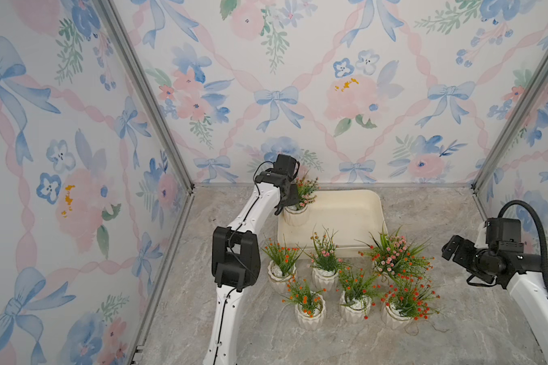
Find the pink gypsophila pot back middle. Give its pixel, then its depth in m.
(324, 261), 0.884 m
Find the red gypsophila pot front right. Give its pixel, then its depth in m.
(409, 298), 0.775 m
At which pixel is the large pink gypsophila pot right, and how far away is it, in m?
(392, 256), 0.851 m
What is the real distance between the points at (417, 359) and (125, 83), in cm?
113.5
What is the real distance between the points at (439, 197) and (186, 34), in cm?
102.2
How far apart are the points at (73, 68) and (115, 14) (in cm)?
21.8
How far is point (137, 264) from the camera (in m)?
0.93
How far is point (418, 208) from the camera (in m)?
1.17
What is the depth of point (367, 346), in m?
0.85
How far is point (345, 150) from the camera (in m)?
1.14
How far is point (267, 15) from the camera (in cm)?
81.0
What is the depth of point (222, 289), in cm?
65.7
